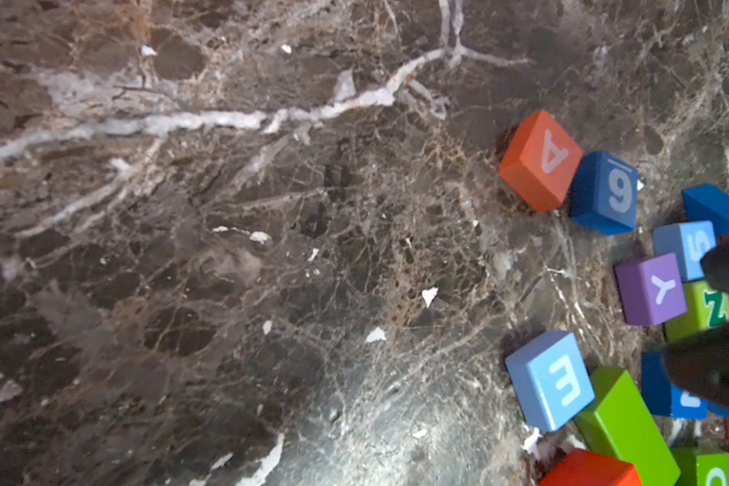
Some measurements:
* **the block located at column 554, row 388 grasp width:** 3.2 centimetres.
* **the blue cube located at column 604, row 180 depth value:** 20.1 centimetres.
* **the block located at column 554, row 388 z distance from camera:** 17.6 centimetres.
